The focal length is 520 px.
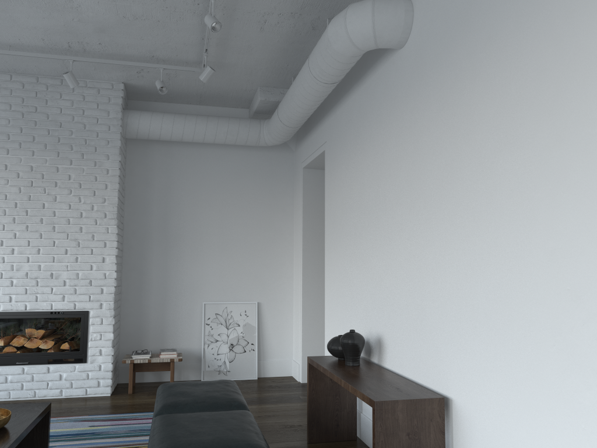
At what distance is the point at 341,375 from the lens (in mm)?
3162

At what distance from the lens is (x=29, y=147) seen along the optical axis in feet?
17.0

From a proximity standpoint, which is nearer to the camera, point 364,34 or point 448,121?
point 448,121

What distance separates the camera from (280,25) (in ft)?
13.7

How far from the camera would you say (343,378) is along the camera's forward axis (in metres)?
3.06

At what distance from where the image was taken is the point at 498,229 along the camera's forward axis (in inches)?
90.4

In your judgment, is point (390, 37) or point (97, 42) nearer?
point (390, 37)

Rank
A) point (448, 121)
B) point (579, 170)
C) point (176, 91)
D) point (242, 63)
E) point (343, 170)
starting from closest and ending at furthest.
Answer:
point (579, 170)
point (448, 121)
point (343, 170)
point (242, 63)
point (176, 91)

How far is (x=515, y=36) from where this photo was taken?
2.21m

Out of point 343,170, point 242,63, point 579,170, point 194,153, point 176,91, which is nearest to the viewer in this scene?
point 579,170

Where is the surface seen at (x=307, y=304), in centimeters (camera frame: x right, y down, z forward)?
(10, 91, 589)

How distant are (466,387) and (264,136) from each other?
398 centimetres

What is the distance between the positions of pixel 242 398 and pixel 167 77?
3.46m

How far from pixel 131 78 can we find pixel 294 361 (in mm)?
3623

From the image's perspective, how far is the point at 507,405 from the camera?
7.21 feet

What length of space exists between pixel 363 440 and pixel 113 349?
2747 mm

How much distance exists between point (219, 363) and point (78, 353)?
153 cm

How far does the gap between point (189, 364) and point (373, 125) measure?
3.61 meters

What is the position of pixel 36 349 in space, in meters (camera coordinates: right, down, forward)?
(-2.56, 1.22, 5.05)

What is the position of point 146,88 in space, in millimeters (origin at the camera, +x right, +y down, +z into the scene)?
(-1662, -1478, 5636)

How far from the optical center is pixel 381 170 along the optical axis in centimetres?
364

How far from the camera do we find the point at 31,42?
4508 mm

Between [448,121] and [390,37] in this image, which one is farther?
[390,37]
